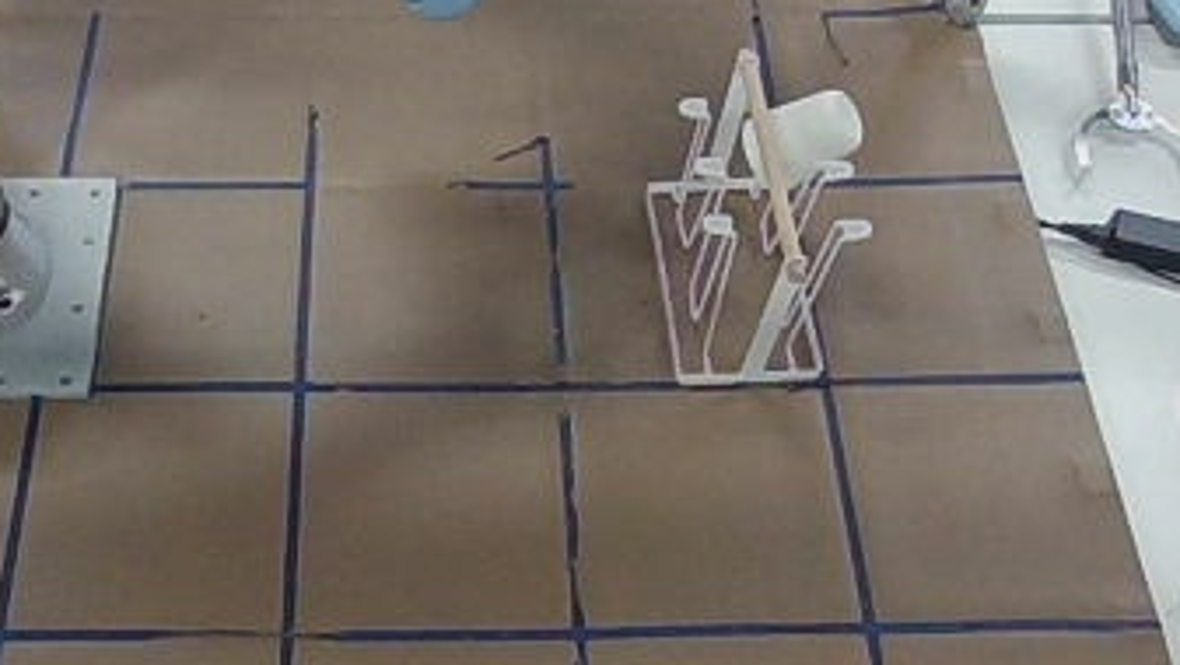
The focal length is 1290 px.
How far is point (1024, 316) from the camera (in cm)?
120.7
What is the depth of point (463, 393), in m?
1.18
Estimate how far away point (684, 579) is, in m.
1.08
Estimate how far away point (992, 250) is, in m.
1.25
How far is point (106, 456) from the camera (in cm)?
114.7
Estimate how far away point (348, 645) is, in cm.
105.7
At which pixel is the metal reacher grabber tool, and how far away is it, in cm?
(1129, 110), 141.7 cm
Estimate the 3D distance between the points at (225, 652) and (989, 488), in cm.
66.8
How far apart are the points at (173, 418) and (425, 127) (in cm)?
41.9
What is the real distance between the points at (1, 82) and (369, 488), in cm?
63.2
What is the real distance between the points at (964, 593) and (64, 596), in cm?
74.9
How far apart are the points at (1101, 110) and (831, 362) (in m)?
0.54
